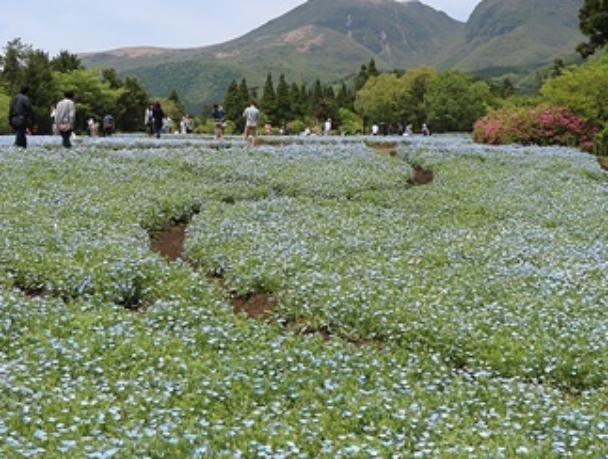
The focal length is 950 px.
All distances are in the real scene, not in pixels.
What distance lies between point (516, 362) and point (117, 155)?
61.5 ft

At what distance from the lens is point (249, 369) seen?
9285 mm

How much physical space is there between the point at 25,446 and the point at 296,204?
45.6 ft

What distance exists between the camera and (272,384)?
349 inches

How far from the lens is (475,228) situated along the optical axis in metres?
18.8

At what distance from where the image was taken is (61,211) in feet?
57.6

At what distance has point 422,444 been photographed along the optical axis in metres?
7.66

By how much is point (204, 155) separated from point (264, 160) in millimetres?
2125

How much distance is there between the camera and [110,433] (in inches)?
288

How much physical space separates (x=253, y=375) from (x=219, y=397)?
2.39ft

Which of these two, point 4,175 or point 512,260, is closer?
point 512,260

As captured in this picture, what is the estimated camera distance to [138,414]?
781 centimetres

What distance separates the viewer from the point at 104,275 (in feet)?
41.6

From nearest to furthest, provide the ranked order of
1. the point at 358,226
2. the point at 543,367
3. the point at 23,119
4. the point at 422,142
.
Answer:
the point at 543,367 → the point at 358,226 → the point at 23,119 → the point at 422,142

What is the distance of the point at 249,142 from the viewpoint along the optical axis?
40.0 meters

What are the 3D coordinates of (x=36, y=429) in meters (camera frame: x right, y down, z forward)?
(-2.06, 1.54, 7.25)

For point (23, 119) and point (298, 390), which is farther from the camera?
point (23, 119)

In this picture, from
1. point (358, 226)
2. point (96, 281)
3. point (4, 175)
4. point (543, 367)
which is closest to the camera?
point (543, 367)

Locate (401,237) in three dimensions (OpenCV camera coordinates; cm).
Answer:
(170, 13, 1689)

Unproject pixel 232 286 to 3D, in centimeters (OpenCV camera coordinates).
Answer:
(-102, 80, 1338)

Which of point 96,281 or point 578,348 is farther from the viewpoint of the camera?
point 96,281

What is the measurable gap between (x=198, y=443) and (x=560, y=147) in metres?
32.2

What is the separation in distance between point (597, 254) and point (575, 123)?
84.2 ft
